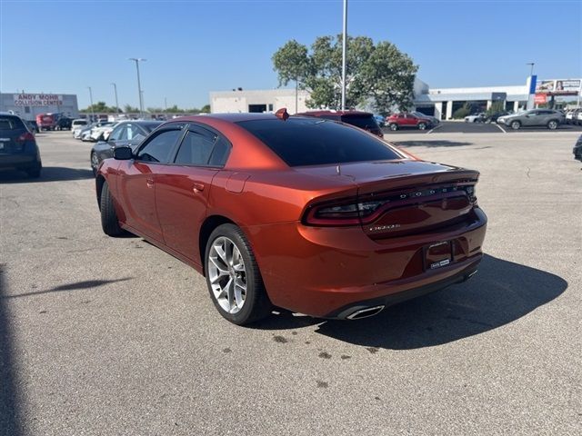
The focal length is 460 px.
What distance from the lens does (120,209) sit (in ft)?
18.1

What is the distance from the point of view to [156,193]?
446cm

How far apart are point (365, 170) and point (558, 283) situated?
244 centimetres

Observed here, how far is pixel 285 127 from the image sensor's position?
409cm

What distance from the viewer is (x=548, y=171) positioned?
12570 millimetres

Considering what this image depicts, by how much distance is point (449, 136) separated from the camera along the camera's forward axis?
31.8 meters

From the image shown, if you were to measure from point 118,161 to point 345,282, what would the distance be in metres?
3.75

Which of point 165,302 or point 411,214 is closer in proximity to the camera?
point 411,214

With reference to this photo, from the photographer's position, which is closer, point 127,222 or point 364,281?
point 364,281

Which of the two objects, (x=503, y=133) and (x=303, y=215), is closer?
(x=303, y=215)

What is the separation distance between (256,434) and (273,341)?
3.23 ft

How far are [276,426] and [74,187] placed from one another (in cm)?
989

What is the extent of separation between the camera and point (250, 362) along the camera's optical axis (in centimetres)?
305

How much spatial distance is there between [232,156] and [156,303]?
1446 mm

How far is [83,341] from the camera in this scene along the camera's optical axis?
10.9 feet

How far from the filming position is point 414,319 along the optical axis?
3.66 m

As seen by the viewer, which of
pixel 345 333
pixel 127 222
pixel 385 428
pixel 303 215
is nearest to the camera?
pixel 385 428

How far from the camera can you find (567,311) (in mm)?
3766

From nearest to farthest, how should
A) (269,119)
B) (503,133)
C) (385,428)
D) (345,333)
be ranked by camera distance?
(385,428), (345,333), (269,119), (503,133)

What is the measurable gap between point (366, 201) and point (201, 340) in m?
1.56

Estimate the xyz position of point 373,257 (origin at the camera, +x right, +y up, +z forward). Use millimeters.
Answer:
(510, -245, 2871)

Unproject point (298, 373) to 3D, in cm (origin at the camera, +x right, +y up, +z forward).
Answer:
(5, -98, 292)

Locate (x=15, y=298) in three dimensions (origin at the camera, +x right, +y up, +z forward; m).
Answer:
(-2.43, -0.71, 4.10)
